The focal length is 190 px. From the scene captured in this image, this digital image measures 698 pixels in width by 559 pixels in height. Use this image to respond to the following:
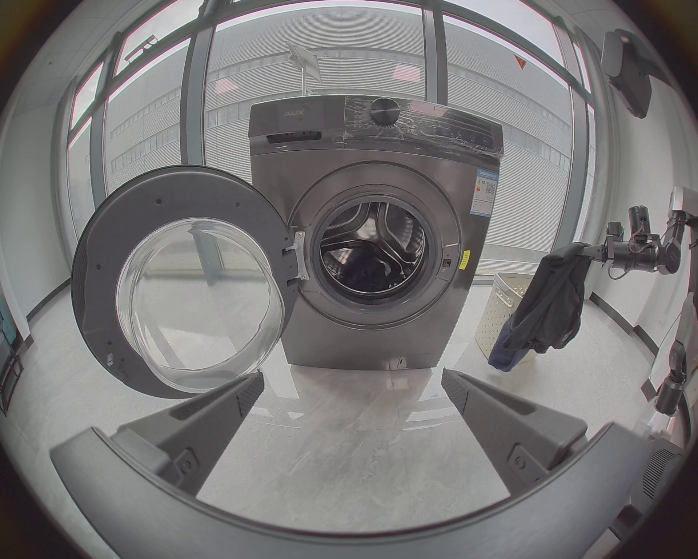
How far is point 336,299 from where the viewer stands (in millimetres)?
530

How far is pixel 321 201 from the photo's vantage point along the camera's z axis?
408 mm

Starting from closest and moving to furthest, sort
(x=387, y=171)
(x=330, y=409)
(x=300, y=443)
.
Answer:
1. (x=387, y=171)
2. (x=300, y=443)
3. (x=330, y=409)

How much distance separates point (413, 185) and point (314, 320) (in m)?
0.453

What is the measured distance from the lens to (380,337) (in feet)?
1.929

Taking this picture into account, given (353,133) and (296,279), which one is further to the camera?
(296,279)

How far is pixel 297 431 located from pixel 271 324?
40.3cm

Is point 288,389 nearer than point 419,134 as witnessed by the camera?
No

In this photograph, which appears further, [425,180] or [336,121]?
[425,180]

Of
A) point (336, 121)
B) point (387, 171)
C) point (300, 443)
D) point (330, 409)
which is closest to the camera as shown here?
point (336, 121)

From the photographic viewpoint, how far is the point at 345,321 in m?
0.567

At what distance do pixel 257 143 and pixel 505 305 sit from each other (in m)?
0.948

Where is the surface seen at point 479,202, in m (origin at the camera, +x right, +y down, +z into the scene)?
(0.313, -0.185, 0.379)

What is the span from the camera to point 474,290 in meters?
1.248

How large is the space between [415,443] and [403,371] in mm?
281

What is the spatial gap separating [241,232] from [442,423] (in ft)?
2.534

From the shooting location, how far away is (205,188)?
0.232 m

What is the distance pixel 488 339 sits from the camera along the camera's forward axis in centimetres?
70.1

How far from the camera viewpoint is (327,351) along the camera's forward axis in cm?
63.0

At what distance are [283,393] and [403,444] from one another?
434 millimetres

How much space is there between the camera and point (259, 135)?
318 mm

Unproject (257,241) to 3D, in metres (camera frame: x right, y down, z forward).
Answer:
(-0.175, -0.074, 0.341)

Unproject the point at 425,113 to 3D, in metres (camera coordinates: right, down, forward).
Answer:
(0.159, -0.342, 0.295)
